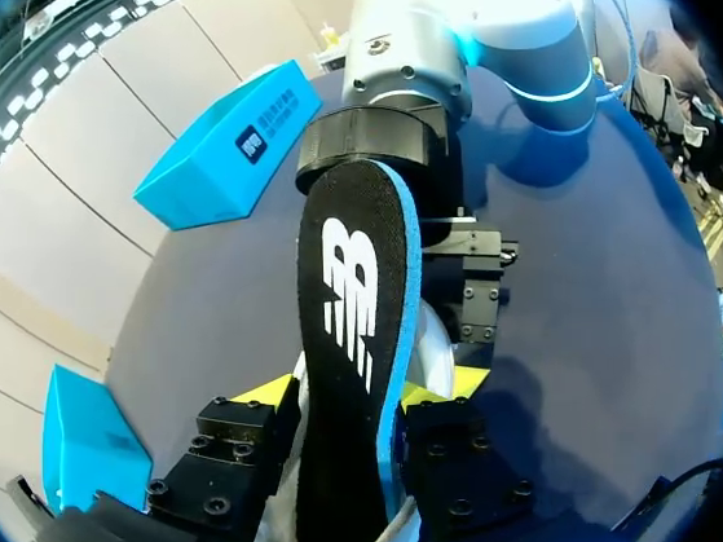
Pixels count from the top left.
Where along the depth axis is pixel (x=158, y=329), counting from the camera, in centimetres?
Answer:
35.9 centimetres
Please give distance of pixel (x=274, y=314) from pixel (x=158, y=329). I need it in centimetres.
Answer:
26.5 centimetres
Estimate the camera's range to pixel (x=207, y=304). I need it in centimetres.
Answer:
33.4 centimetres
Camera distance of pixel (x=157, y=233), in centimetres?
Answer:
162.0 centimetres
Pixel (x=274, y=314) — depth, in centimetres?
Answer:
27.8 centimetres
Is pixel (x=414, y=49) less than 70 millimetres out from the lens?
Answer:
no
